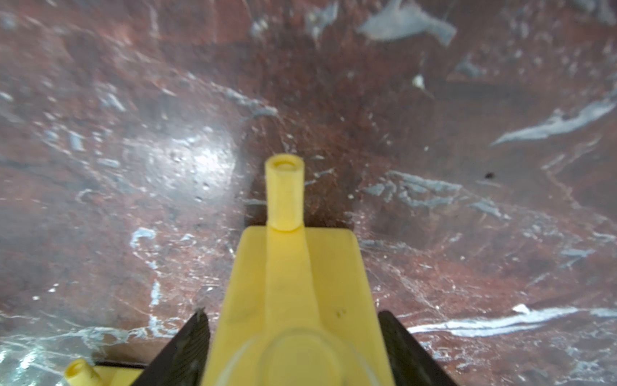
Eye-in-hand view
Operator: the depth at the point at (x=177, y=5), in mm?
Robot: 62 mm
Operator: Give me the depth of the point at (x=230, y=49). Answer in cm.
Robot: 6.8 cm
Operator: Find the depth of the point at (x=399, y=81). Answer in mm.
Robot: 75 mm
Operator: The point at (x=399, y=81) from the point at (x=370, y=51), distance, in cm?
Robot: 1.3 cm
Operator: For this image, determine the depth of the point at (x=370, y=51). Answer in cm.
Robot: 7.0 cm
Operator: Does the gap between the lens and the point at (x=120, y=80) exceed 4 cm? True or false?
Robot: True
